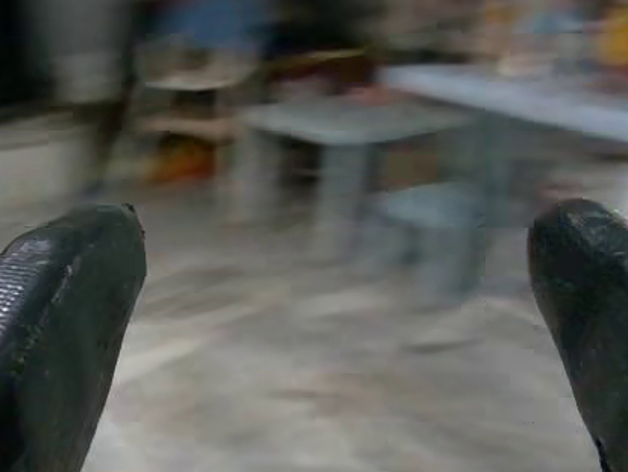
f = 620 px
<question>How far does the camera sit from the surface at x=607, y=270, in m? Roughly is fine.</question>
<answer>approximately 0.08 meters</answer>
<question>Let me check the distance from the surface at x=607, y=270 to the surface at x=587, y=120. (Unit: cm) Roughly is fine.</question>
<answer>approximately 106 centimeters</answer>
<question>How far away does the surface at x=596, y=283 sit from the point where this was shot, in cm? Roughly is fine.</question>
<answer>approximately 8 centimeters</answer>
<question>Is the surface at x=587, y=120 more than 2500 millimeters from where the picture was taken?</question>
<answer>no</answer>
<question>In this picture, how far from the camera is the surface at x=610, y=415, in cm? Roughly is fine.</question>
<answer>approximately 8 centimeters</answer>
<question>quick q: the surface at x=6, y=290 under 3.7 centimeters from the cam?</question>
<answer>no</answer>
